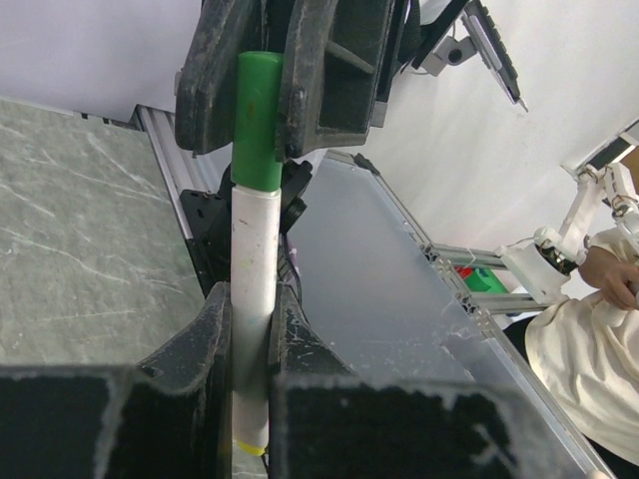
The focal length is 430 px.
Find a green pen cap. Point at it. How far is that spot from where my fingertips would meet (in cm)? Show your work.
Where the fingertips would meet: pixel (259, 292), depth ≈ 14.9 cm
Green pen cap: pixel (260, 120), depth ≈ 9.4 cm
Forward = object depth - fingertip depth = 9.4 - 14.9 = -5.5 cm
Right of the fingertips ≈ 0.2 cm
Down from the fingertips ≈ -4.4 cm
Straight-line distance = √(forward² + right² + down²) = √((-5.5)² + 0.2² + (-4.4)²) = 7.0 cm
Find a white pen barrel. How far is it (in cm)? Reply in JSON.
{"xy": [255, 249], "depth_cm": 10.9}
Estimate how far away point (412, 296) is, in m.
0.69
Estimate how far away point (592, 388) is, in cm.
87.0
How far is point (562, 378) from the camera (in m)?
0.89
